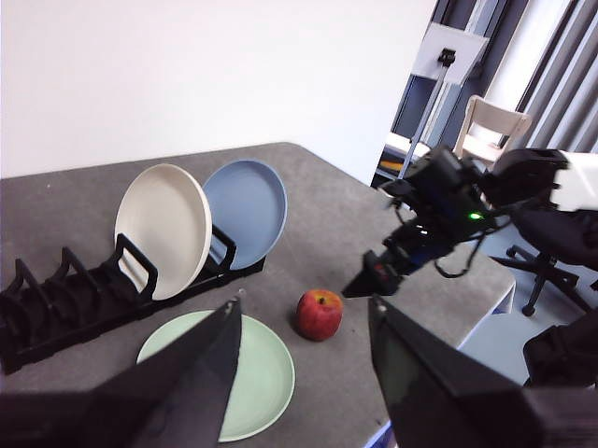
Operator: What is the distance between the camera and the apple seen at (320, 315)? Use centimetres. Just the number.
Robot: 62.7
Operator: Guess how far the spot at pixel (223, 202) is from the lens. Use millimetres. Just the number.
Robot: 757
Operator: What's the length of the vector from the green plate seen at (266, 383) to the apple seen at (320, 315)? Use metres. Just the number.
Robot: 0.122
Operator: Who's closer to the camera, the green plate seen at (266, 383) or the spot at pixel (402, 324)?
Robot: spot at pixel (402, 324)
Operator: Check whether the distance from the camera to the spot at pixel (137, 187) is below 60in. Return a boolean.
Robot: True
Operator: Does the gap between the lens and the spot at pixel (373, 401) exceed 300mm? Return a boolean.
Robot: True
